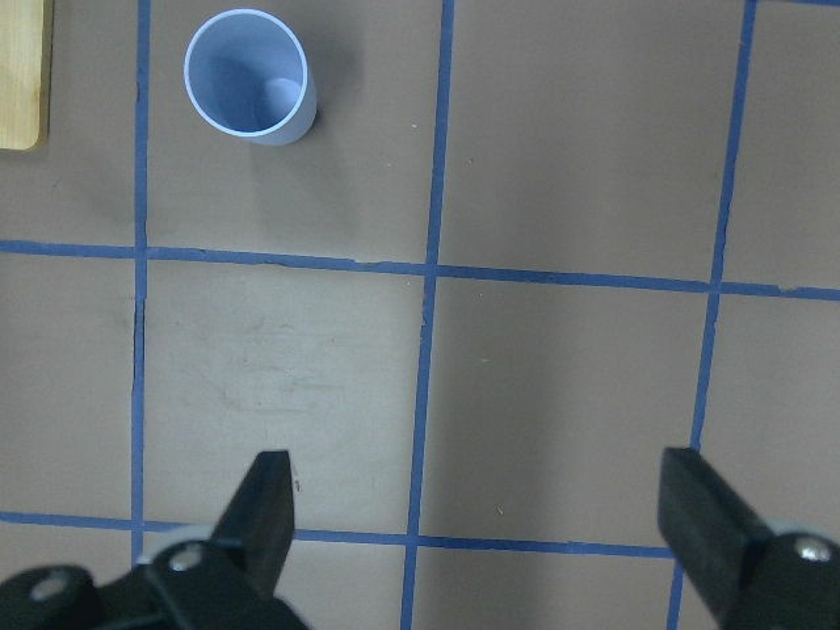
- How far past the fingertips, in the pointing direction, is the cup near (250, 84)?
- Approximately 352 mm
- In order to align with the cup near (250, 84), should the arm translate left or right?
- Left
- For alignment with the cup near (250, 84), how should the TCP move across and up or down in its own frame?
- 160 mm left and 146 mm up
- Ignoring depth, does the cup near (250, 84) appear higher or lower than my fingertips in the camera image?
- Higher
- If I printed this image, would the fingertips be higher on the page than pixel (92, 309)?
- No
